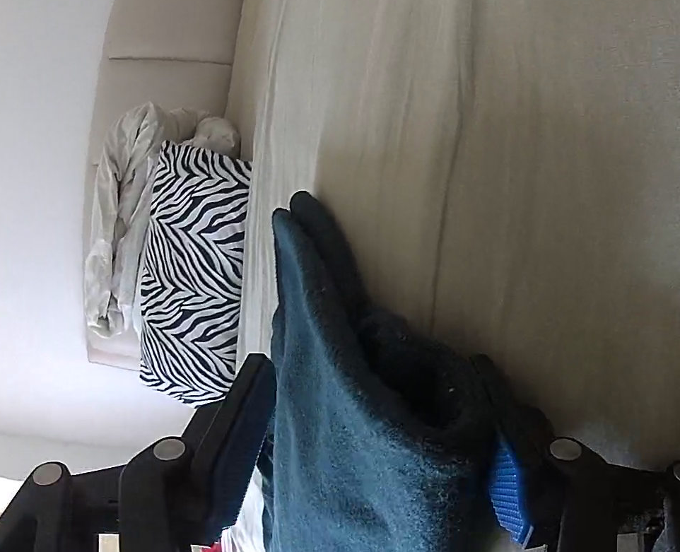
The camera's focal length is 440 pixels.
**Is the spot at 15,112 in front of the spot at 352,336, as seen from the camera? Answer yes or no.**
no

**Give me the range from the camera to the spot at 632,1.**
6.7 cm

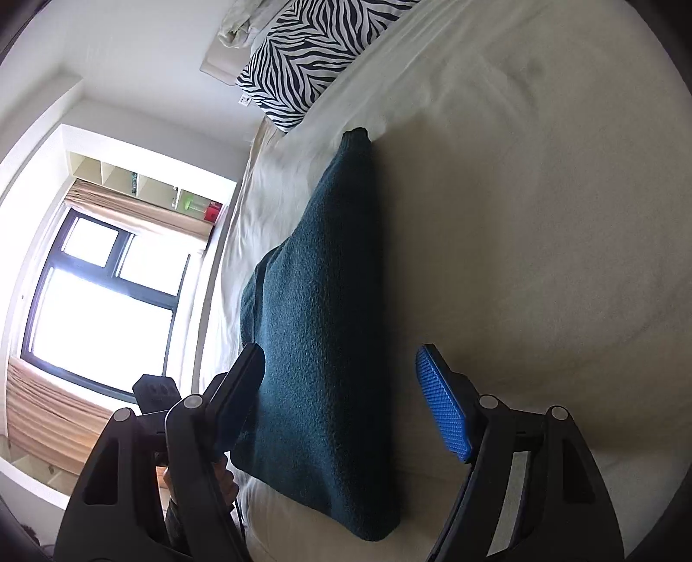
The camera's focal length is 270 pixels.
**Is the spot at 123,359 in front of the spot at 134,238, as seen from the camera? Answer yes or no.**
yes

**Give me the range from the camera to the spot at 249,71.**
54.6 cm

